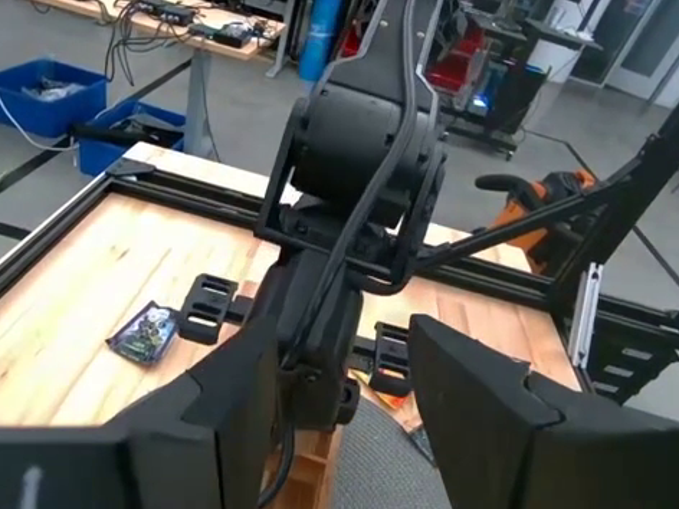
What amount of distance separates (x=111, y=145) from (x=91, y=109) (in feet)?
1.946

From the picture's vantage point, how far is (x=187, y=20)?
72.15 inches

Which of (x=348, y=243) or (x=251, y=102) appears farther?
(x=251, y=102)

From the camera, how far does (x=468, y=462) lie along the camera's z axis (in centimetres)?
7.8

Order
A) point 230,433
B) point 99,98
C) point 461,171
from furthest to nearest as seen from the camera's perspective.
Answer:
point 461,171 > point 99,98 > point 230,433

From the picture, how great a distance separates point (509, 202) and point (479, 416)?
7.732 ft

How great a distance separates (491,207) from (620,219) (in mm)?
2488

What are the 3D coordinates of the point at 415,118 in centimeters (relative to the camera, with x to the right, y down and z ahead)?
(3.6, -6.5, 22.7)

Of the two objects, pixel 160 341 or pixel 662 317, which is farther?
pixel 662 317

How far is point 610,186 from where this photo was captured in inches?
25.31

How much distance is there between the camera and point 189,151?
90.39 inches

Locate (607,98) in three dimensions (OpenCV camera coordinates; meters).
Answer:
(3.147, -1.841, 5.718)

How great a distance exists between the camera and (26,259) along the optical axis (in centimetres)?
52.8

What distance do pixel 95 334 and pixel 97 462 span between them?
52.1cm

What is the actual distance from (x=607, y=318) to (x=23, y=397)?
2.616ft

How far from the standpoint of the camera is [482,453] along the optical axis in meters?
0.073

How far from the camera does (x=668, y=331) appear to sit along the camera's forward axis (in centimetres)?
78.8

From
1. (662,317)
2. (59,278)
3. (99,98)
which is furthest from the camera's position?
(99,98)

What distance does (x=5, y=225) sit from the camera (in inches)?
69.18

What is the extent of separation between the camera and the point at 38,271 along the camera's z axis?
532 millimetres

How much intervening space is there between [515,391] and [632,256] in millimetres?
3531

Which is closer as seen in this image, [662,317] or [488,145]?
[662,317]

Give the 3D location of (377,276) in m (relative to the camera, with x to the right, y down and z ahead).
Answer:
(0.019, 0.011, 0.241)
